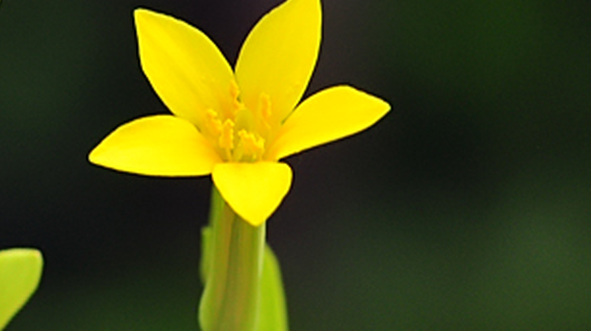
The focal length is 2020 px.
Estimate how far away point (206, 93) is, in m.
0.084
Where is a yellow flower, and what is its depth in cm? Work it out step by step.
Location: (235, 106)
Opposite edges: (89, 152), (382, 102)
Span in the image = sqrt((382 - 89)**2 + (152 - 102)**2) = 297 px
Physical span ~ 1.2 cm
Distance from the camera = focal length * physical span / span in the image = 2020 * 1.2 / 297 = 8.2 cm
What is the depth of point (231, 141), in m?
0.083
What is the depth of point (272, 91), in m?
0.084
